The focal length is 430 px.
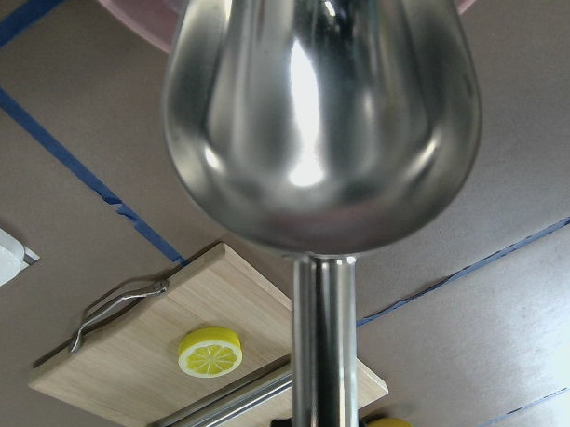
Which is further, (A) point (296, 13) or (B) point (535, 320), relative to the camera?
(B) point (535, 320)

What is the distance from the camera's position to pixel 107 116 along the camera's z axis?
0.919 feet

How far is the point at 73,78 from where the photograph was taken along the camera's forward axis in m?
0.262

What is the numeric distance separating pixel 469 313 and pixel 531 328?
0.373ft

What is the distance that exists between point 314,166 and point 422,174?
0.084 ft

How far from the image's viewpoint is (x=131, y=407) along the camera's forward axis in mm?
457

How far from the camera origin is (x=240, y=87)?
89 millimetres

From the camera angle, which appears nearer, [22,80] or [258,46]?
[258,46]

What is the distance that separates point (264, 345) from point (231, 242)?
0.131 meters

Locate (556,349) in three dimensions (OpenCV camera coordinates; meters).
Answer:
(0.372, 0.187, 0.592)

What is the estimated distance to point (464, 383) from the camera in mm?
602

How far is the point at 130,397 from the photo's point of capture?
0.445m

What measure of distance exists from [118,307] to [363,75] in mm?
350

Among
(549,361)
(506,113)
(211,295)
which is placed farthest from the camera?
(549,361)

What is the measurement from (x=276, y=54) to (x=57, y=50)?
0.221 m

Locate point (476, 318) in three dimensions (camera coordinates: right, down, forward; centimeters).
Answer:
(22.5, 12.4, 50.8)

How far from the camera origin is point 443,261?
1.425 ft

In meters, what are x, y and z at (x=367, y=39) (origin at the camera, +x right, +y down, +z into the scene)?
(0.016, -0.034, 0.085)

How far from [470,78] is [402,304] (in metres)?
0.394

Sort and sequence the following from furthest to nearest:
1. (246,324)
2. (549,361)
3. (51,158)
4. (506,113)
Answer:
(549,361) → (246,324) → (506,113) → (51,158)

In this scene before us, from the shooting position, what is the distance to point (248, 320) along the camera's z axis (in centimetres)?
40.6

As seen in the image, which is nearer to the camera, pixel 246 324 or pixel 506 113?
pixel 506 113

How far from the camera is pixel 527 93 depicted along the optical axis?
1.085 ft
